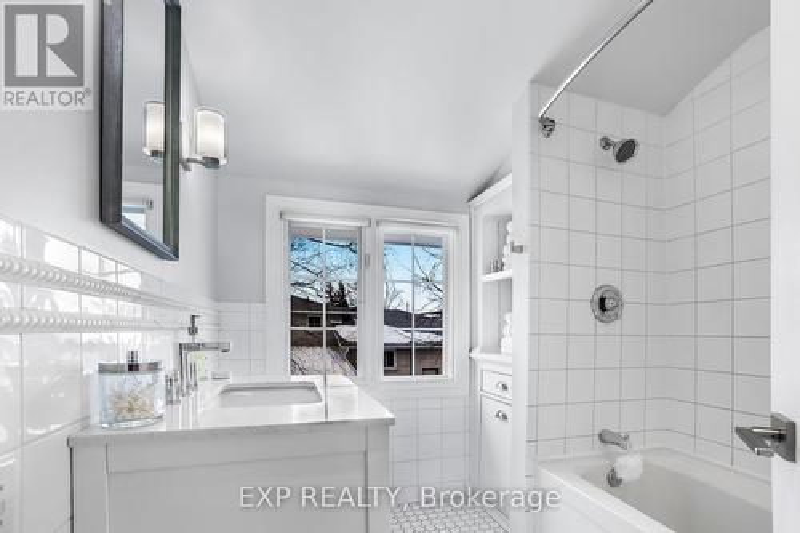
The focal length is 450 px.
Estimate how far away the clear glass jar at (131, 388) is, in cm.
94.3
